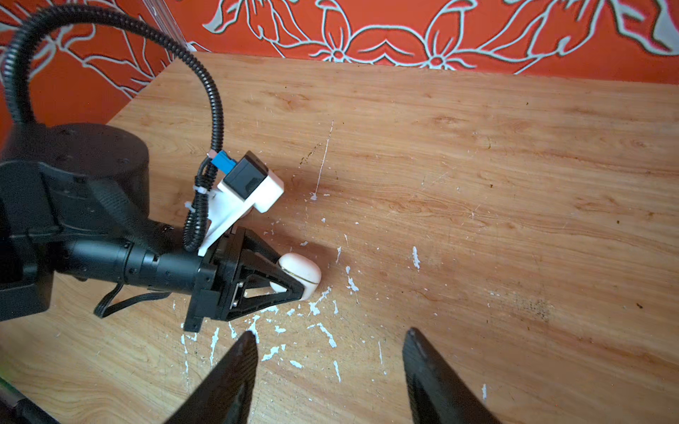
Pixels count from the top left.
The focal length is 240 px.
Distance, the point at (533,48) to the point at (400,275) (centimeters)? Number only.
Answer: 52.1
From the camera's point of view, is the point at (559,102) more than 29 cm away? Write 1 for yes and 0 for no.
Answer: 1
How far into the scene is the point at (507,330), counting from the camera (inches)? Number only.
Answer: 10.3
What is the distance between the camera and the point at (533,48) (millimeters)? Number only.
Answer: 476
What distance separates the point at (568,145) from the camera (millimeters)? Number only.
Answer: 380
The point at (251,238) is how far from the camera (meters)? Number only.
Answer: 0.258
